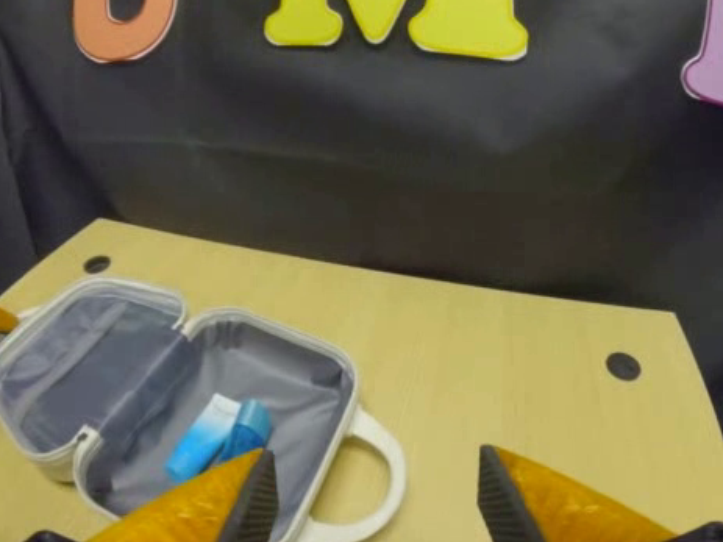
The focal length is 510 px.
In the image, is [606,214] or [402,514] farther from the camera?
[606,214]

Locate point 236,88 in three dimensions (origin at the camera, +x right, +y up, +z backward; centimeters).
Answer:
(-20.3, 32.6, -71.3)

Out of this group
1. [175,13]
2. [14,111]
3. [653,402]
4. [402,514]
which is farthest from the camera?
[14,111]

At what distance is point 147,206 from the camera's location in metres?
0.914

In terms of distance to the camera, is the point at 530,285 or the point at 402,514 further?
the point at 530,285

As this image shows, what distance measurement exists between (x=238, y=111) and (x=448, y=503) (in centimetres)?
69.3

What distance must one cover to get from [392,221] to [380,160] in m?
0.113

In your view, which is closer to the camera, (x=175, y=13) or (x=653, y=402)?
(x=653, y=402)

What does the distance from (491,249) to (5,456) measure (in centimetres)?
74.5

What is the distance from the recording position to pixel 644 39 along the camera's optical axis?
1.565 feet

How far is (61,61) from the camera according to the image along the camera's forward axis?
775 mm

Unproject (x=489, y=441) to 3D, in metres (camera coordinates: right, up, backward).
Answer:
(0.140, -0.219, -0.507)

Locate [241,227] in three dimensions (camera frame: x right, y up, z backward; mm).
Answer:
(-219, 87, -866)

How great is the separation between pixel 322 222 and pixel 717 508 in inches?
29.22

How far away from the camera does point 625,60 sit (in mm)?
502

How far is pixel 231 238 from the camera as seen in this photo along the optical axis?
0.890m

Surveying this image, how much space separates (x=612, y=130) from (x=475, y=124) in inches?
7.48

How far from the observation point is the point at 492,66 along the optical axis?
566 mm

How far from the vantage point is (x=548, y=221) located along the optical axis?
67.6cm

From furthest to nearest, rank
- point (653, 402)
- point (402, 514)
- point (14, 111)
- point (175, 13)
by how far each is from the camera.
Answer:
point (14, 111) > point (175, 13) > point (653, 402) > point (402, 514)

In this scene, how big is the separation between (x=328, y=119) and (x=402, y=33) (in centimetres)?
18.1

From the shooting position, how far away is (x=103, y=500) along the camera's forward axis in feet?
1.215

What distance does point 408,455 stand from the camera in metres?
0.494
